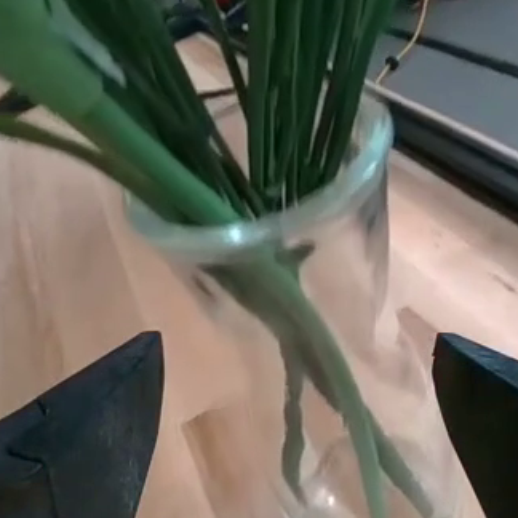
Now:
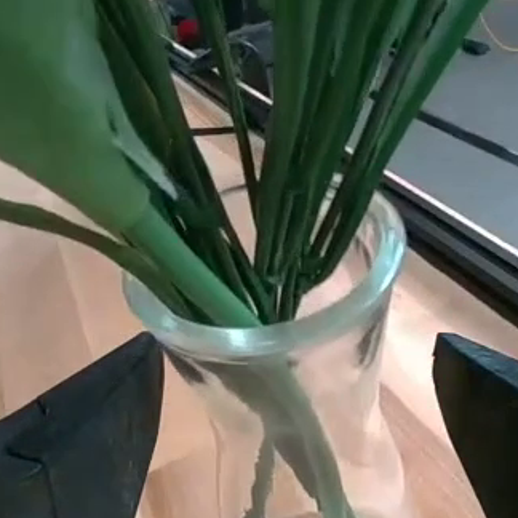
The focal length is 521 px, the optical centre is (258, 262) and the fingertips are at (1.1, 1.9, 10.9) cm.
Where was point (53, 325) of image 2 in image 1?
[105, 287]
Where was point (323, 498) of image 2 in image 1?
[347, 414]
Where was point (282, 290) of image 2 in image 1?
[283, 201]
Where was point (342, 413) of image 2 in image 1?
[351, 315]
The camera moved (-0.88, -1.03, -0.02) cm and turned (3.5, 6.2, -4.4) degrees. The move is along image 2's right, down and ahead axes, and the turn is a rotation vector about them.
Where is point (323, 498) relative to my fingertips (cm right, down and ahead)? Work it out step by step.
In image 1: (347, 414)
Lens distortion: small
With the camera's turn undone = (347, 414) rotated by (-3.5, -6.2, 4.4) degrees = (278, 452)
Shift in y = 452 - 498 = -46 px
Pixels from centre = 452 - 262 = 190 px
Depth = (focal length * move down - pixels from centre * move ahead) / shift = (521 * (-1.03) - 190 * (-0.02)) / (-46) = (-536.63 - (-3.8)) / (-46) = -532.83 / (-46) = 11.6 cm
Right of the camera = (x - centre x) * depth / focal length = (323 - 258) * 11.6 / 521 = 1.4 cm
Down from the camera = (y - centre y) * depth / focal length = (498 - 262) * 11.6 / 521 = 5.3 cm
Offset = (right, down, depth) - fingertips = (1.4, 5.3, 11.6) - (1.1, 1.9, 10.9) = (0.3, 3.4, 0.7) cm
Would the fingertips close on that exact spot? no
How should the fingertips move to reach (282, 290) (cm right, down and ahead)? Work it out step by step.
In image 1: (283, 201)
Lens distortion: small
With the camera's turn undone = (283, 201) rotated by (-3.5, -6.2, 4.4) degrees = (230, 233)
Shift in y = 233 - 290 = -57 px
Pixels from centre = 233 - 262 = -29 px
Depth = (focal length * move down - pixels from centre * move ahead) / shift = (521 * (-1.03) - (-29) * (-0.02)) / (-57) = (-536.63 - 0.58) / (-57) = -537.21 / (-57) = 9.4 cm
Right of the camera = (x - centre x) * depth / focal length = (282 - 258) * 9.4 / 521 = 0.4 cm
Down from the camera = (y - centre y) * depth / focal length = (290 - 262) * 9.4 / 521 = 0.5 cm
Offset = (right, down, depth) - fingertips = (0.4, 0.5, 9.4) - (1.1, 1.9, 10.9) = (-0.7, -1.4, -1.5) cm
Would the fingertips close on that exact spot? maybe
